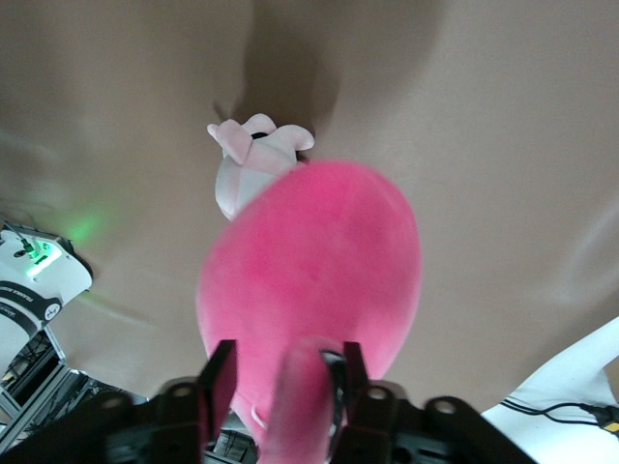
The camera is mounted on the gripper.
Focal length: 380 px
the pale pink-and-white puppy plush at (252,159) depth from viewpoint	398 millimeters
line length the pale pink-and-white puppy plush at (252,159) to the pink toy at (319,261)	239 millimeters
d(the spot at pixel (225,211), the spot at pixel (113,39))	273 millimeters
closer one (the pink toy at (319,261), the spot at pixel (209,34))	the pink toy at (319,261)
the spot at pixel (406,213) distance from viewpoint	225 millimeters
